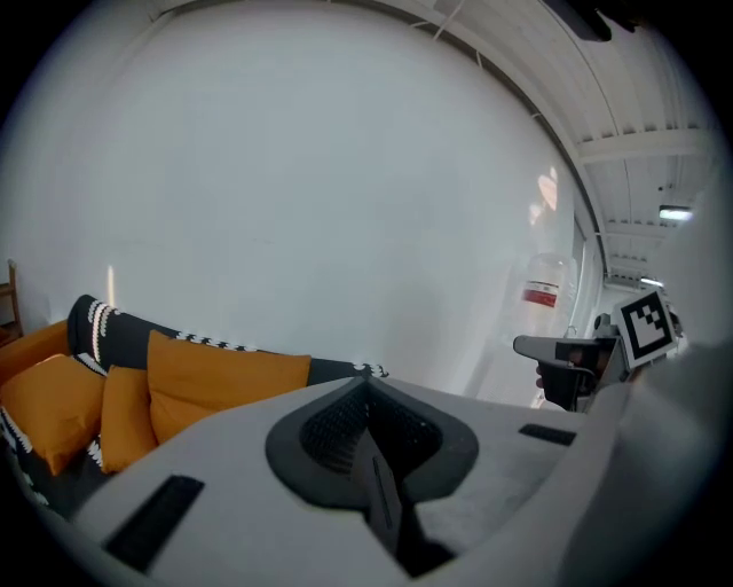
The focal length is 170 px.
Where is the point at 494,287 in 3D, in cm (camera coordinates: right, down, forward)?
(61.3, -2.8, 72.2)

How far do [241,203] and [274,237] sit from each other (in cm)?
15.3

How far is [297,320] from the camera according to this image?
52.9cm

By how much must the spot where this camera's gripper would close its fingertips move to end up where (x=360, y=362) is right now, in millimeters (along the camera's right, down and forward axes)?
(-32, 202, 496)

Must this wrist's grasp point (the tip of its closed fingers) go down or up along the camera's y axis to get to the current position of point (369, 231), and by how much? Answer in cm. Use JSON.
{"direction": "up", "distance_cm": 25.2}

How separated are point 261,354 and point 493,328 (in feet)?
3.31

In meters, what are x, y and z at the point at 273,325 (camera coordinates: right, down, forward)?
(-0.300, 0.103, 0.511)

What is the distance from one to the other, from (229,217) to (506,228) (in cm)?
113.1

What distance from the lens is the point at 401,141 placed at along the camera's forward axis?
49.3 centimetres

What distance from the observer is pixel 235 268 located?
450 millimetres

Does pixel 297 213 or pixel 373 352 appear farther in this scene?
pixel 373 352

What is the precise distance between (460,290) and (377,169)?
563mm

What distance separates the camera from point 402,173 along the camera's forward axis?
20.46 inches

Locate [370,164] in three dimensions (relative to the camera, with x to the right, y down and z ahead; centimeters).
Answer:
(1.3, -42.1, 48.9)

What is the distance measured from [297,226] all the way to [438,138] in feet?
2.10

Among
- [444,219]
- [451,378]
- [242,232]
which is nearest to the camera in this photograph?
[242,232]

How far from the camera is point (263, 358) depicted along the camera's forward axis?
1.356 ft

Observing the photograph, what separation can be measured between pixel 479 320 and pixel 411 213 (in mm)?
583

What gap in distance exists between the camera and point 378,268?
566 millimetres

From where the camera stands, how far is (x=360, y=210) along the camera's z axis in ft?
1.68

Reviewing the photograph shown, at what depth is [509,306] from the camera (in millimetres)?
765

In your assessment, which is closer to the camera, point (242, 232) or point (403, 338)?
point (242, 232)

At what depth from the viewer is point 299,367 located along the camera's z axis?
0.45m

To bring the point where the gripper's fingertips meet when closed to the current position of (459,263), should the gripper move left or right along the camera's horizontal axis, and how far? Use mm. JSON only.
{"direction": "right", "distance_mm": 368}

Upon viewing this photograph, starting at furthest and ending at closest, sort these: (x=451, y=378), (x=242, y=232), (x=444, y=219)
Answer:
1. (x=451, y=378)
2. (x=444, y=219)
3. (x=242, y=232)

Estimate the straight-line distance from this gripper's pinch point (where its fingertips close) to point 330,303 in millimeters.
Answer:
456

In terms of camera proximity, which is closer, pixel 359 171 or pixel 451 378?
pixel 359 171
